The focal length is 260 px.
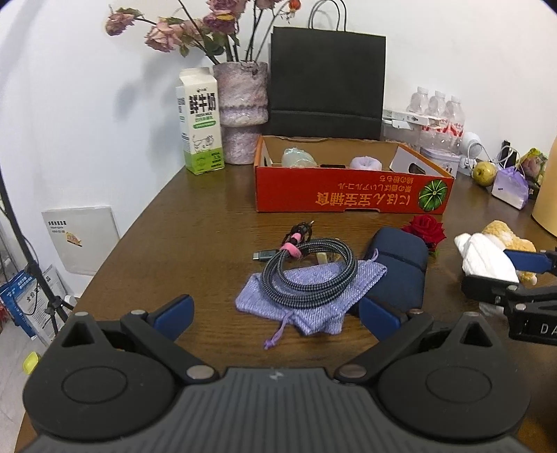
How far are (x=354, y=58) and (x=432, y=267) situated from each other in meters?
0.455

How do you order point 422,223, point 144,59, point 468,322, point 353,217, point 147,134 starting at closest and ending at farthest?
1. point 468,322
2. point 422,223
3. point 353,217
4. point 144,59
5. point 147,134

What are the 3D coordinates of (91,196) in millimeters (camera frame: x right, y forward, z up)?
(-662, 743, 130)

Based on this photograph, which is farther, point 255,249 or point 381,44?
point 381,44

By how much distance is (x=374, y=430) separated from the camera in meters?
0.038

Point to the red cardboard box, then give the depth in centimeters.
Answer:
(352, 194), 36.8 centimeters

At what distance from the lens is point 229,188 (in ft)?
1.536

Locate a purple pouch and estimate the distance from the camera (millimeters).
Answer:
[321,319], 197 millimeters

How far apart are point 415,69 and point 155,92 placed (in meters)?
0.723

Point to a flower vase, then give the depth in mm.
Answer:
[243, 115], 513 mm

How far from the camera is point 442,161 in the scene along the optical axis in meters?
0.542

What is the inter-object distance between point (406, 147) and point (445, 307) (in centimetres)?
41.5

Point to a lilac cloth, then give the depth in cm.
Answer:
[362, 162], 44.3 cm

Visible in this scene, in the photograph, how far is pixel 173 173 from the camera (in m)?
0.714

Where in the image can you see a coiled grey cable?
(309, 268)

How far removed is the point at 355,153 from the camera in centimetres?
55.5

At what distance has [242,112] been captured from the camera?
51.2 centimetres

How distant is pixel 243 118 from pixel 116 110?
42.8cm

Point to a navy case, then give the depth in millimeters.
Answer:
(400, 272), 226 millimeters

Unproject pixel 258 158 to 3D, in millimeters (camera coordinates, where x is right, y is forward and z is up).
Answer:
(-29, 377, 110)

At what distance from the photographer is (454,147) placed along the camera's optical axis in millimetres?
600

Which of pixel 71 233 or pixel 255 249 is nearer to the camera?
pixel 255 249

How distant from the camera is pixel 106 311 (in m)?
0.215
